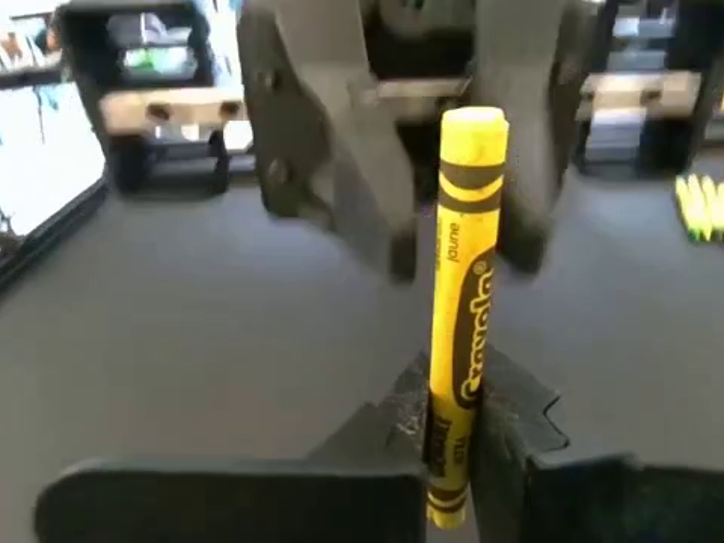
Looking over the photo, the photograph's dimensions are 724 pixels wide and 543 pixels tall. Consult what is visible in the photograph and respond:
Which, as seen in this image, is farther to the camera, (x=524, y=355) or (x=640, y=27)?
(x=524, y=355)

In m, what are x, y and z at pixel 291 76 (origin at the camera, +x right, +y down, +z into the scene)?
(-0.017, -0.046, 0.117)

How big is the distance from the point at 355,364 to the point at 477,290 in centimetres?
24.0

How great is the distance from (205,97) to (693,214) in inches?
15.43

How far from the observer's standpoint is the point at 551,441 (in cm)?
6.0

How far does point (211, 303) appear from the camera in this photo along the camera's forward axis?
37.6 centimetres

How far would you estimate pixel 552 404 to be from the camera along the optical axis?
2.81 inches

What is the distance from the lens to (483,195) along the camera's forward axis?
70 millimetres

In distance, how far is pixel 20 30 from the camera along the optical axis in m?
1.911

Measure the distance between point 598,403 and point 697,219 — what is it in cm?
21.1

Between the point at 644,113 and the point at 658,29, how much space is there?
0.023m

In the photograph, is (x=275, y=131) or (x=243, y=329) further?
(x=243, y=329)

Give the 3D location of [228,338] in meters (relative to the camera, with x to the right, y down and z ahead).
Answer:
(-0.092, 0.047, 0.341)

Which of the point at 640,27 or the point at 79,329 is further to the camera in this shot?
the point at 79,329

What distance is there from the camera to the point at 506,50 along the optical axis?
11.5 cm

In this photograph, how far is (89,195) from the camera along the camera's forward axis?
1.787 ft

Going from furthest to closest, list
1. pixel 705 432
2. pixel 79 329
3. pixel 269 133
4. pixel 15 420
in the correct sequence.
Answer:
pixel 79 329
pixel 15 420
pixel 705 432
pixel 269 133

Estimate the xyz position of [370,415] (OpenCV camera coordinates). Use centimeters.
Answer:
(0.1, 2.2, 7.3)

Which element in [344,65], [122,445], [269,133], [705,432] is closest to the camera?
[344,65]

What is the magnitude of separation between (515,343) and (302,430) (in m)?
0.140

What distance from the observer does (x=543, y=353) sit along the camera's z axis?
0.964 feet

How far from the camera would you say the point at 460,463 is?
8.6 cm

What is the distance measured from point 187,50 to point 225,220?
0.357 meters
